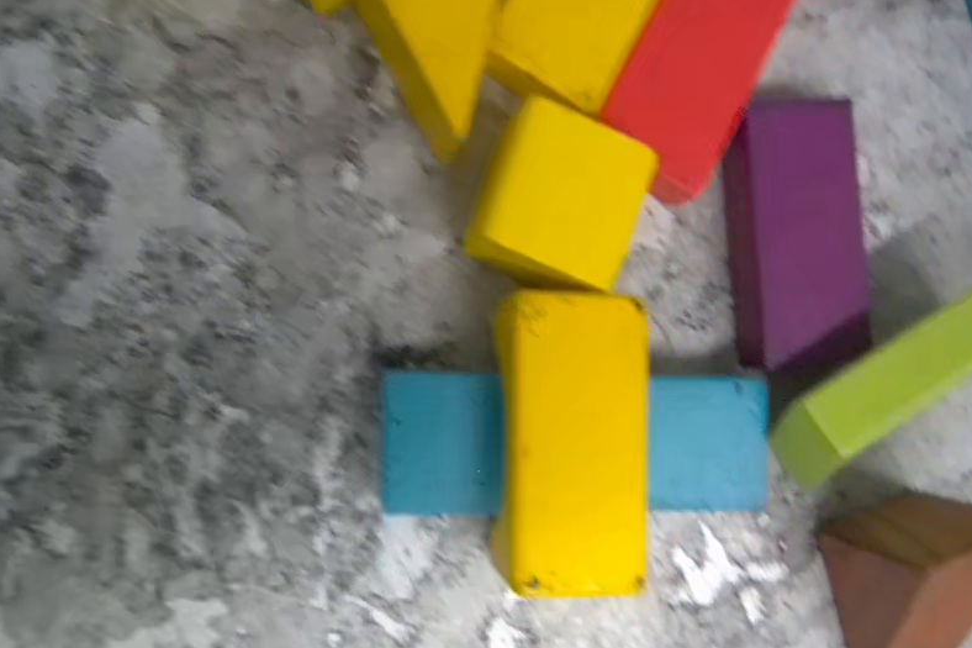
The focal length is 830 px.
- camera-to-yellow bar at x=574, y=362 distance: 165 mm
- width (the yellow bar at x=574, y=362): 29 mm
